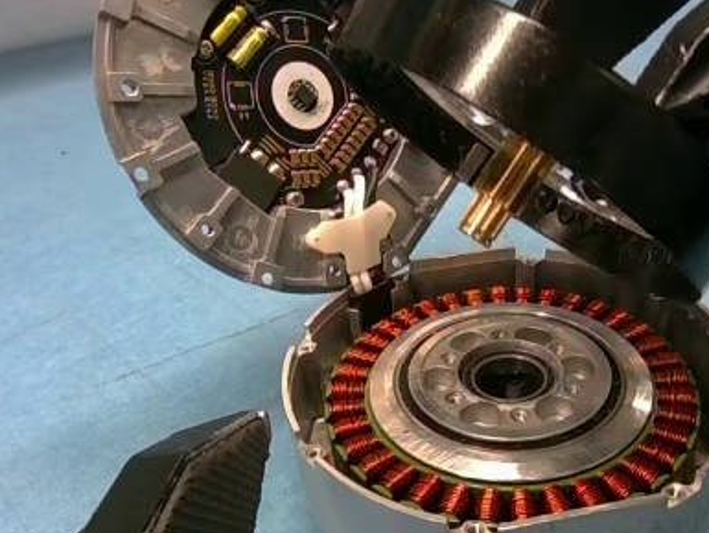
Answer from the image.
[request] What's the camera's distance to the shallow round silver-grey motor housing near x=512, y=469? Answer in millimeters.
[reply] 127 millimeters
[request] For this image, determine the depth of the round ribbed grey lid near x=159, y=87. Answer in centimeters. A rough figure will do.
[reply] 15 centimeters
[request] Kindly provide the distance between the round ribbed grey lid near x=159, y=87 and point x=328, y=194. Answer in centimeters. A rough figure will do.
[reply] 5 centimeters
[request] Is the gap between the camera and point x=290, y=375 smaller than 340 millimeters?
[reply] Yes
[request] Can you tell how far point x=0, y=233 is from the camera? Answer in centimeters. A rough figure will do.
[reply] 30 centimeters
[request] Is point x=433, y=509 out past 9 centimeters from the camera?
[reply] Yes
